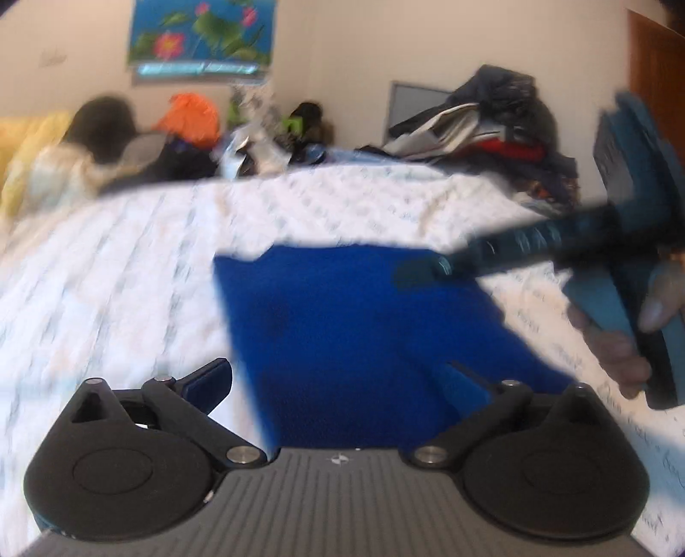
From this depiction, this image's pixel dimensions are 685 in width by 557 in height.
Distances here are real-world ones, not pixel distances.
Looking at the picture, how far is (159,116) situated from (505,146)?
224.6 centimetres

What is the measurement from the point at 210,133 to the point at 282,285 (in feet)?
4.519

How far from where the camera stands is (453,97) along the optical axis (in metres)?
1.669

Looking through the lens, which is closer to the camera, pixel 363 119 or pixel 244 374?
pixel 244 374

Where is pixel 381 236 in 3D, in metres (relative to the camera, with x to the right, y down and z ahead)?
(0.059, -0.074, 0.438)

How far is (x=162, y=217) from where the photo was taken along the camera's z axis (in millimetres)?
439

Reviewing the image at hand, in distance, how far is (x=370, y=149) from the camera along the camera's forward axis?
1.951 meters

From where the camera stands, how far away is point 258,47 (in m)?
2.067

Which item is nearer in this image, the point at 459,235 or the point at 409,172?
the point at 459,235

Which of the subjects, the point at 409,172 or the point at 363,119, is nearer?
the point at 409,172

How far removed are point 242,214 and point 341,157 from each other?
0.628m

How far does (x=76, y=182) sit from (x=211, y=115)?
1.027 m

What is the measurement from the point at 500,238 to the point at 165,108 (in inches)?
95.55

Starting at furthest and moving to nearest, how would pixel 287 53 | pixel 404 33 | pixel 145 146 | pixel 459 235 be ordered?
pixel 287 53 → pixel 404 33 → pixel 145 146 → pixel 459 235

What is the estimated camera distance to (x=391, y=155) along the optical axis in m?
1.910

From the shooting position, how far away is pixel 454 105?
64.39 inches

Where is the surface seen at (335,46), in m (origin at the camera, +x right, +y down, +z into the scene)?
(-0.038, -2.256, 2.340)

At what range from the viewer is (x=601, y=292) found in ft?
0.455

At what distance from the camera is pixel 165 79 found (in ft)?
5.416

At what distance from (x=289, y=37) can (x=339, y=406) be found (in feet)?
10.422

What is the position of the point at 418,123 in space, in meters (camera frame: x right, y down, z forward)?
(0.526, -1.097, 1.869)

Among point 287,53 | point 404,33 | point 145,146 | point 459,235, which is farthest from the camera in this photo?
point 287,53

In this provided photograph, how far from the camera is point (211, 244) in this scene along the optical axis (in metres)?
0.372
